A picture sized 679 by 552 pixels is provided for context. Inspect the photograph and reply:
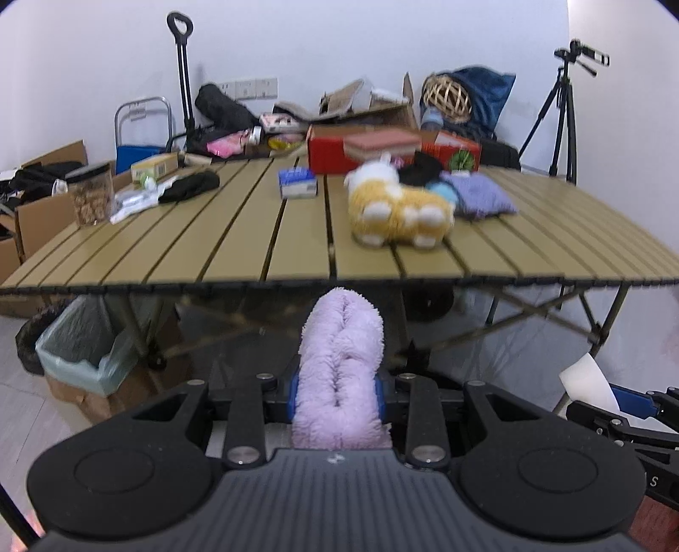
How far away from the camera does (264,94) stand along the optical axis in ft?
3.526

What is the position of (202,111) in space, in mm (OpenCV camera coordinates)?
(-516, -663, 1004)

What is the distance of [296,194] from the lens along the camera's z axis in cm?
43.5

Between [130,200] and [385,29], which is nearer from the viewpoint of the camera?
[130,200]

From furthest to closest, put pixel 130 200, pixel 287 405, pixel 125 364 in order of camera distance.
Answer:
1. pixel 130 200
2. pixel 125 364
3. pixel 287 405

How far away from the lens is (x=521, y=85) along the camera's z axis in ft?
3.460

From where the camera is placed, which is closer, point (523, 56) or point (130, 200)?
point (130, 200)

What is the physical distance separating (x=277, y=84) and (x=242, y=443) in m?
1.309

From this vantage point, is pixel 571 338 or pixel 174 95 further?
pixel 174 95

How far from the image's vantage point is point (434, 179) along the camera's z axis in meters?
0.368

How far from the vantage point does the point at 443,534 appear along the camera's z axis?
3.7cm

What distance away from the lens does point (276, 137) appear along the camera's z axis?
2.628 ft

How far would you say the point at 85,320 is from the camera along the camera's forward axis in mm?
487

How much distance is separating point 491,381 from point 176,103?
1506mm

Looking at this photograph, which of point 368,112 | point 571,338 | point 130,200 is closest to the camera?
point 130,200

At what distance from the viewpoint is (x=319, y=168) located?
53.5 centimetres

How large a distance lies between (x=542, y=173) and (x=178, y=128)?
165.8 cm

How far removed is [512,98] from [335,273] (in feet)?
4.650

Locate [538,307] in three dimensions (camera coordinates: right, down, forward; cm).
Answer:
(28.6, 3.2, 38.5)

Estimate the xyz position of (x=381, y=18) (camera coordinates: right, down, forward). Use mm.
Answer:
(175, -1052, 920)

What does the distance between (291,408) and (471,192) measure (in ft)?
1.195

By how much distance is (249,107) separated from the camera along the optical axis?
3.598 feet

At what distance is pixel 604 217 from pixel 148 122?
158.7 centimetres
